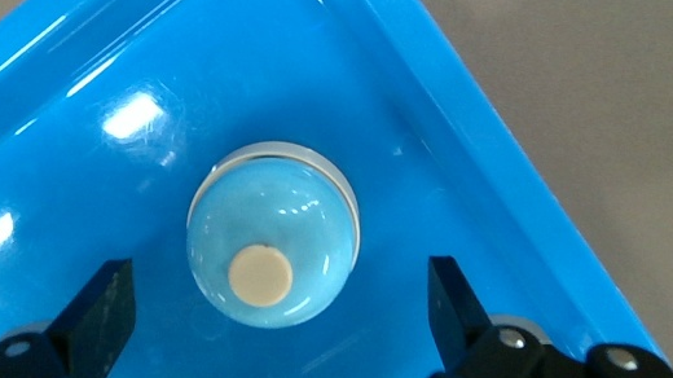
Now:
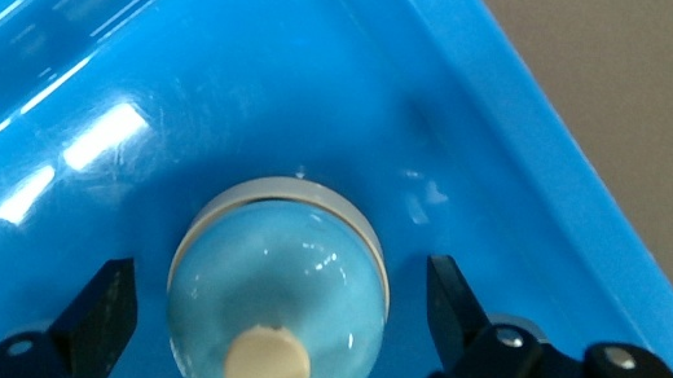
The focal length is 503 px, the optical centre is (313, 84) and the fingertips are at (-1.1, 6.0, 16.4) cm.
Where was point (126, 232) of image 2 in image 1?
[155, 184]
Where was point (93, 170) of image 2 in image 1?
[130, 136]
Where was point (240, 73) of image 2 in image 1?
[244, 60]
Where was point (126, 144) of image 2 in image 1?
[154, 116]
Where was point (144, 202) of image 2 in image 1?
[169, 160]
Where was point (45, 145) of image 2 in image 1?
[92, 116]
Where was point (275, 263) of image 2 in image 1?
[269, 202]
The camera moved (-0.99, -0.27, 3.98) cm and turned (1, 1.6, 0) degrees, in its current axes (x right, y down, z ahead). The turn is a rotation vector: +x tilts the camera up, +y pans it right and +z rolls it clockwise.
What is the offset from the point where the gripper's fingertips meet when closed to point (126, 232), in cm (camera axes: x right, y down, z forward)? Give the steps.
In image 1: (155, 184)
Lens distortion: small
With the camera's turn undone = (155, 184) rotated by (-1, -1.6, 0) degrees = (139, 194)
Disparity in y = 194 - 232 = -38 px
Pixels from centre = 194 - 84 = 110 px
Depth = (focal length * move down - pixels from centre * move ahead) / disparity = (503 * (-0.27) - 110 * 3.98) / (-38) = (-135.81 - 437.8) / (-38) = -573.61 / (-38) = 15.1 cm
Right of the camera = (x - centre x) * depth / focal length = (126 - 313) * 15.1 / 503 = -5.6 cm
Down from the camera = (y - centre y) * depth / focal length = (232 - 84) * 15.1 / 503 = 4.4 cm
Offset = (right, down, depth) - fingertips = (-5.6, 4.4, 15.1) - (-1.1, 6.0, 16.4) = (-4.5, -1.6, -1.3) cm
Between the fingers? maybe
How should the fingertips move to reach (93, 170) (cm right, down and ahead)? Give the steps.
In image 1: (130, 136)
Lens distortion: small
With the camera's turn undone = (130, 136) rotated by (-1, -1.6, 0) degrees = (114, 145)
Disparity in y = 145 - 170 = -25 px
Pixels from centre = 145 - 84 = 61 px
Depth = (focal length * move down - pixels from centre * move ahead) / disparity = (503 * (-0.27) - 61 * 3.98) / (-25) = (-135.81 - 242.78) / (-25) = -378.59 / (-25) = 15.1 cm
Right of the camera = (x - centre x) * depth / focal length = (93 - 313) * 15.1 / 503 = -6.6 cm
Down from the camera = (y - centre y) * depth / focal length = (170 - 84) * 15.1 / 503 = 2.6 cm
Offset = (right, down, depth) - fingertips = (-6.6, 2.6, 15.1) - (-1.1, 6.0, 16.4) = (-5.5, -3.4, -1.3) cm
Between the fingers? no
